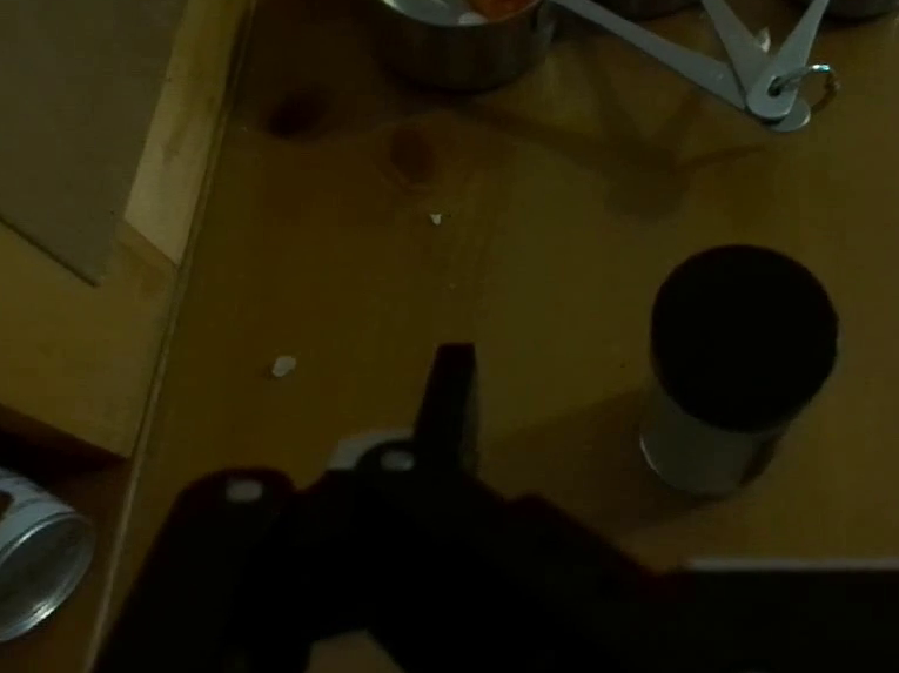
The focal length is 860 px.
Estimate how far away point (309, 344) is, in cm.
30.9
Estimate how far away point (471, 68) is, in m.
0.347
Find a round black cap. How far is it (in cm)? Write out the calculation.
Position in the image: (740, 317)
Edge pixels: (744, 246), (744, 431)
Apparent span = 431 - 246 = 185 px
Physical span ≈ 4.1 cm
Distance = focal length * physical span / apparent span = 860 * 4.1 / 185 = 19.1 cm
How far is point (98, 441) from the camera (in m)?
0.273
